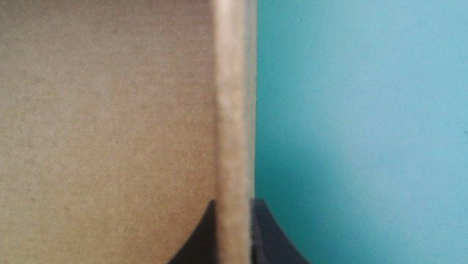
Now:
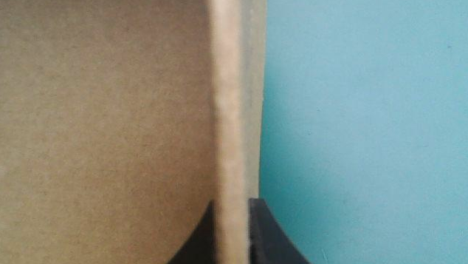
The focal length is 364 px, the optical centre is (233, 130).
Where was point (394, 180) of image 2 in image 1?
[415, 256]
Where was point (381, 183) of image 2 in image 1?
[402, 258]
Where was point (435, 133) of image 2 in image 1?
[452, 212]
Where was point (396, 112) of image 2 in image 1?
[413, 191]
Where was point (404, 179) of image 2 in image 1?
[424, 255]
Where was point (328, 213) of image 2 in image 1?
out of view
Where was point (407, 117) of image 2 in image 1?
[425, 196]
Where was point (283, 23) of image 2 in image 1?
[310, 112]
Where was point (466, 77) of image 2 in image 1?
out of view
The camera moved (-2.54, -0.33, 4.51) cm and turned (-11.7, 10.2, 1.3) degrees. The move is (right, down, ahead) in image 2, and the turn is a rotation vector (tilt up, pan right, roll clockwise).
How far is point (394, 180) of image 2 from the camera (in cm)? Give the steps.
Match in image 1: (415, 256)
Lens distortion: small
With the camera's turn undone = (415, 256) rotated by (11.7, -10.2, -1.3) degrees = (335, 169)
Disparity in x = 335 − 394 = -59 px
Pixels from centre = 335 − 233 = 102 px
Depth = (focal length × move right − pixels from centre × move ahead) ÷ disparity = (364 × (-2.54) − 102 × 4.51) ÷ (-59) = (-924.56 − 460.02) ÷ (-59) = -1384.58 ÷ (-59) = 23.5 cm
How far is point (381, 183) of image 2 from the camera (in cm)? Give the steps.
Match in image 1: (402, 258)
Lens distortion: small
With the camera's turn undone = (402, 258) rotated by (11.7, -10.2, -1.3) degrees = (324, 171)
Disparity in x = 324 − 381 = -57 px
Pixels from centre = 324 − 233 = 91 px
Depth = (focal length × move right − pixels from centre × move ahead) ÷ disparity = (364 × (-2.54) − 91 × 4.51) ÷ (-57) = (-924.56 − 410.41) ÷ (-57) = -1334.97 ÷ (-57) = 23.4 cm
